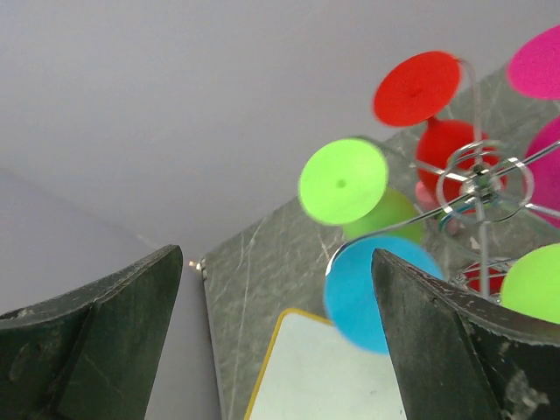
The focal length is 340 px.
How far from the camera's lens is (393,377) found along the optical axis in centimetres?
44.9

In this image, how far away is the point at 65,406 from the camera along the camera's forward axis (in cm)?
7.2

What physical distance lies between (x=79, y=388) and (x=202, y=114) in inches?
21.16

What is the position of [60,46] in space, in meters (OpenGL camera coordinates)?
(-0.286, 0.217, -0.443)

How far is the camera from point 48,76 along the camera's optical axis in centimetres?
46.4

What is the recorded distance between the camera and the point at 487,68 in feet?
2.115

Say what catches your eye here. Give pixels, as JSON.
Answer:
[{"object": "blue plastic glass", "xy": [353, 293]}, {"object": "lime-green plastic wine glass", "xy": [343, 181]}, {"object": "red plastic glass", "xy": [418, 87]}]

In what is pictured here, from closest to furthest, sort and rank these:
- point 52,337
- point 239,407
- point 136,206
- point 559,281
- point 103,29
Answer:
point 52,337 < point 559,281 < point 103,29 < point 239,407 < point 136,206

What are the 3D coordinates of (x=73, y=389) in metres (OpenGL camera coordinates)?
(-0.045, -0.038, -0.073)

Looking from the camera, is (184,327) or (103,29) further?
(184,327)

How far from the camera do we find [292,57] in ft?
1.761

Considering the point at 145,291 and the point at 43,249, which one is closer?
the point at 145,291

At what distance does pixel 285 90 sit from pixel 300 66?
0.045 metres

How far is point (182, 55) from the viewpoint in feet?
1.615

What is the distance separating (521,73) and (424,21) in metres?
0.378

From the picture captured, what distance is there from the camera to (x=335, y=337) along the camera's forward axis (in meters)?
0.466

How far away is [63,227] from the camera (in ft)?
1.856
